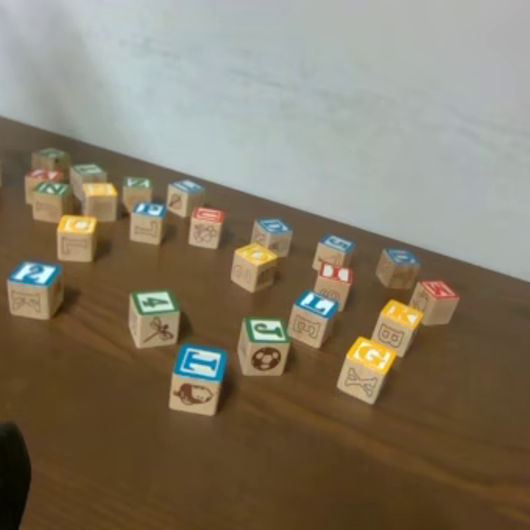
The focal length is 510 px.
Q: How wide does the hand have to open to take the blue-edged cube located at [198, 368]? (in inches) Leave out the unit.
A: 1.2
